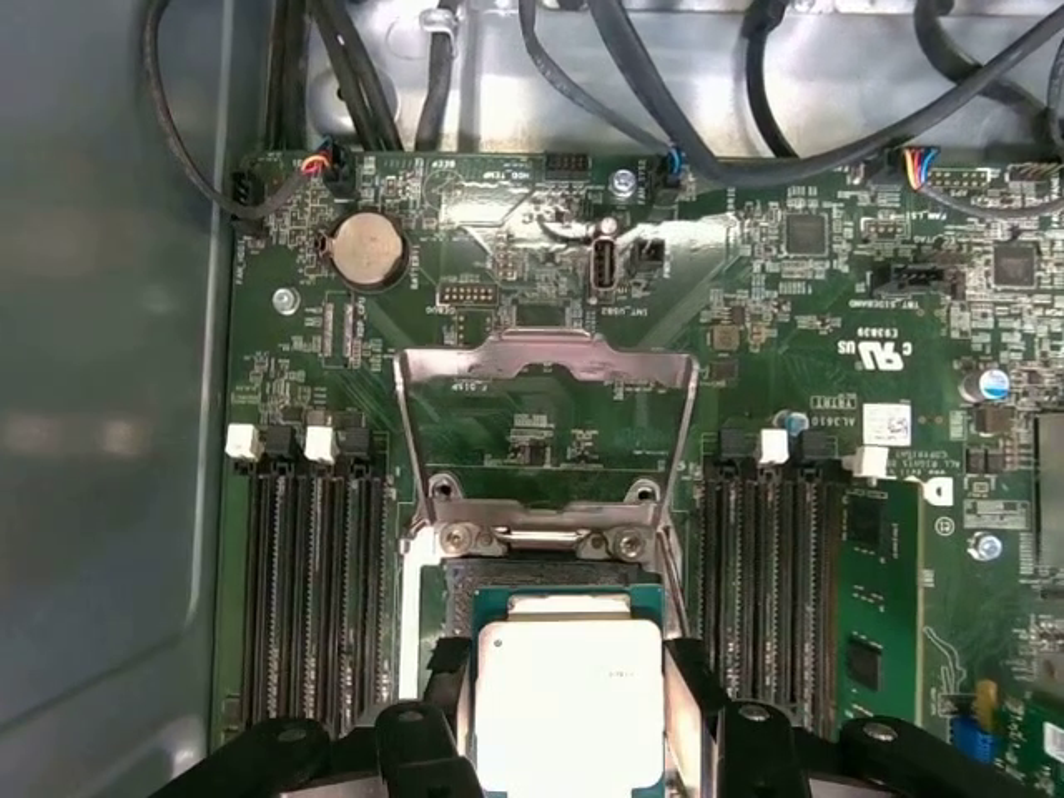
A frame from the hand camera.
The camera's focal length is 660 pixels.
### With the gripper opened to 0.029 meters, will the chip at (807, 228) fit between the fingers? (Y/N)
Y

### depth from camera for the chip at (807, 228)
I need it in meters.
around 0.184 meters

